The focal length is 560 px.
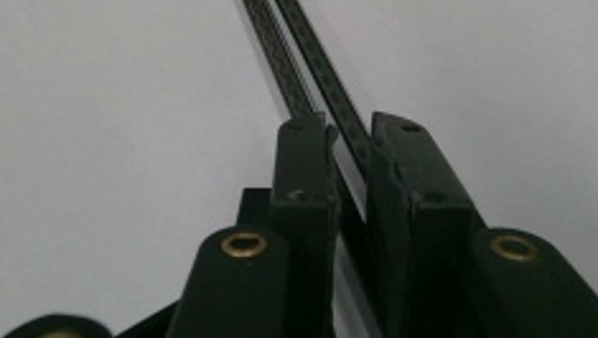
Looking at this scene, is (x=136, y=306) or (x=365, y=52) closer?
(x=136, y=306)

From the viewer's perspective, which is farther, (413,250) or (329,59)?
(329,59)

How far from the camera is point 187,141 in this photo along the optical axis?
0.128 m

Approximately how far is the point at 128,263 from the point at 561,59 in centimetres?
11.0

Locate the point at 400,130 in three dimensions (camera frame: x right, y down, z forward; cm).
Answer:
(1.7, -0.6, 9.0)

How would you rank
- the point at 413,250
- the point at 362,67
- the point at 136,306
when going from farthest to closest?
the point at 362,67 > the point at 136,306 > the point at 413,250

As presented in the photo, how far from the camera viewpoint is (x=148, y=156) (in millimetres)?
127

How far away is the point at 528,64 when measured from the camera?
132 millimetres

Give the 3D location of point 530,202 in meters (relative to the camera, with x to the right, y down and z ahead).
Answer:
(0.050, 0.007, 0.121)

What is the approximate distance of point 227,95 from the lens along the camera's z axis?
0.132 metres

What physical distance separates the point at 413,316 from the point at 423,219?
1.3 cm

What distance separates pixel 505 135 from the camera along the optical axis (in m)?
0.126

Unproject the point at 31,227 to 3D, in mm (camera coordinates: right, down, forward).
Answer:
(-59, 13, 123)

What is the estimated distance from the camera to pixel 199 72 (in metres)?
0.135

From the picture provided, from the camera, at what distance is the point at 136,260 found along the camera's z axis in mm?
119

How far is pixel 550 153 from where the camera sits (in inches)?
4.89

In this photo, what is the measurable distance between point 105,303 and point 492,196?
0.085 meters

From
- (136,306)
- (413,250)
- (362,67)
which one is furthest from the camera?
(362,67)

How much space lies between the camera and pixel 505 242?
0.068 m

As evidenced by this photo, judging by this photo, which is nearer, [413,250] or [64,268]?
[413,250]

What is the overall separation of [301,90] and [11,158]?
0.229 feet

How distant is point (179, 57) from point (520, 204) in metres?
0.087

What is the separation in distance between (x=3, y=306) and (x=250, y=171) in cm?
5.9
